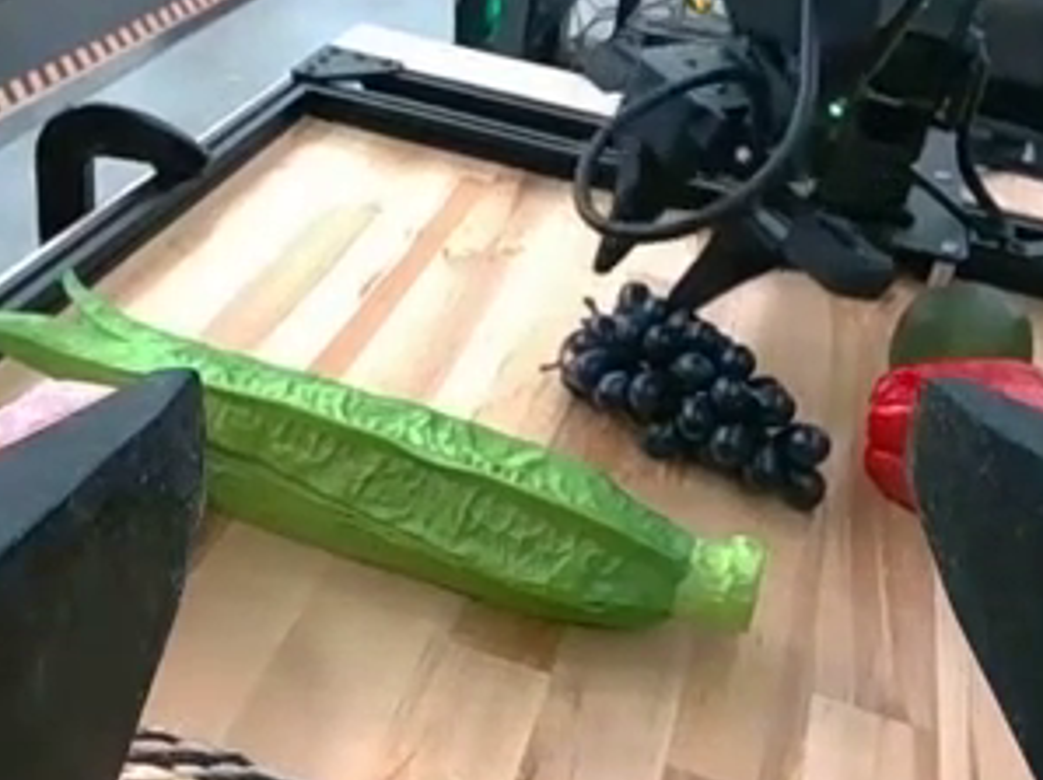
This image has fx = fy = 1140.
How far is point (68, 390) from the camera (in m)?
0.398
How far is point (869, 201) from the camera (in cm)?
66.8
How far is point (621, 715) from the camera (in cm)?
38.0
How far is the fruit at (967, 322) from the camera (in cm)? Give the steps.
True span ~ 5.8 cm
Edges: (899, 326), (1028, 319)
Span in the image = sqrt((1028 - 899)**2 + (326 - 319)**2) = 129 px
Depth = focal length * true span / span in the image = 1140 * 5.8 / 129 = 51.3 cm
